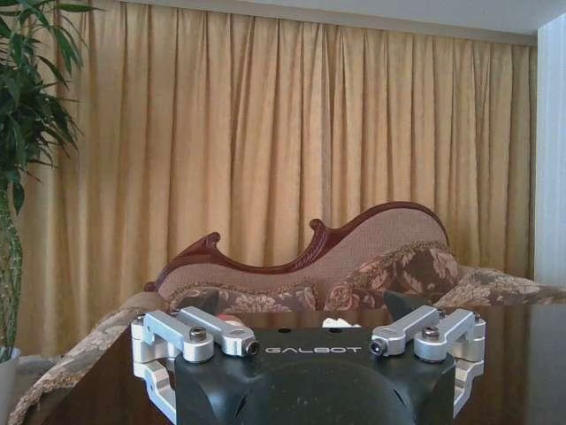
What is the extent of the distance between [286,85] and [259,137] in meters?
0.414

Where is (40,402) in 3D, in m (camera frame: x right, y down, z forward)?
(-0.597, 0.454, 0.845)

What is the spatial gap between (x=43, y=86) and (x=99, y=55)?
26.73 inches

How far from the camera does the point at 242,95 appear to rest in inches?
94.07

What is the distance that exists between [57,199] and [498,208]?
317.8 cm

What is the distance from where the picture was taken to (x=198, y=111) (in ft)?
7.691

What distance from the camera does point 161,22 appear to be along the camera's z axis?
2.284 meters

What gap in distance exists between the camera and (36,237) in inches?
85.33

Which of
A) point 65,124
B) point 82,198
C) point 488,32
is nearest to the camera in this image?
point 65,124

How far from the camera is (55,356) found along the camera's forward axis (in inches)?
85.98

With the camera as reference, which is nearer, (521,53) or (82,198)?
(82,198)

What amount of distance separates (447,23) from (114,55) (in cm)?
220.1

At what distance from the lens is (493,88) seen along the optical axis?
107.89 inches

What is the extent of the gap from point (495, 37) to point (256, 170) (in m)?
2.107

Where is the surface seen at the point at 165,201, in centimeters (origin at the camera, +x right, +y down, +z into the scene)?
(-78.4, -9.8, 229.8)

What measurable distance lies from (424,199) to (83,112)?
2.417 m

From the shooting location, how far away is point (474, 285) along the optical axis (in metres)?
1.580

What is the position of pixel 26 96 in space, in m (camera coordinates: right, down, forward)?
(-1.147, -0.533, 1.535)

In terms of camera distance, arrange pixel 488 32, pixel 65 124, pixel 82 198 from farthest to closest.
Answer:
pixel 488 32 → pixel 82 198 → pixel 65 124

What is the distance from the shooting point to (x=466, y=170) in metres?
2.676

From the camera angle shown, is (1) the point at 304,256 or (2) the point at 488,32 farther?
(2) the point at 488,32

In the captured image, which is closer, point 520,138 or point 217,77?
point 217,77

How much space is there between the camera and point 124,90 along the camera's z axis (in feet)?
7.376
